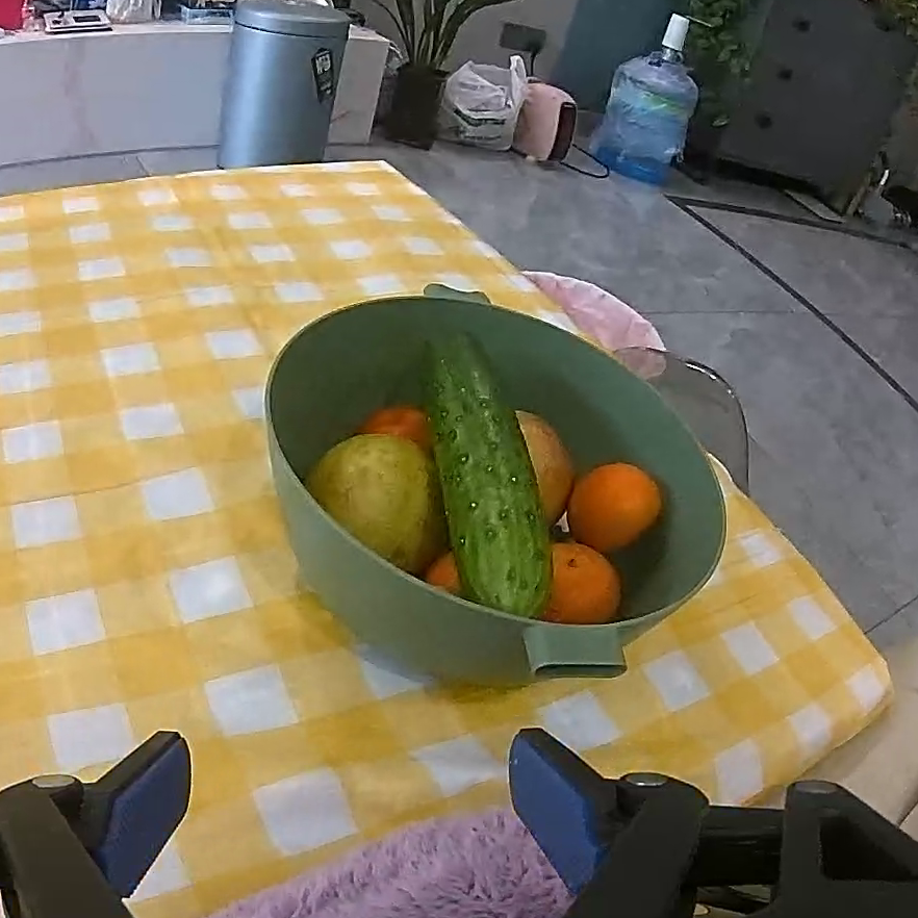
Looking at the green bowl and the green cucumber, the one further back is the green bowl.
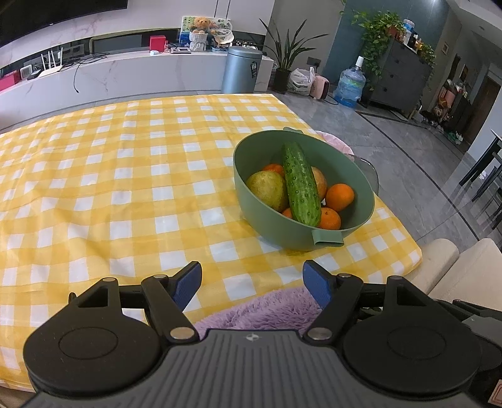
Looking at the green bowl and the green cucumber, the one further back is the green bowl.
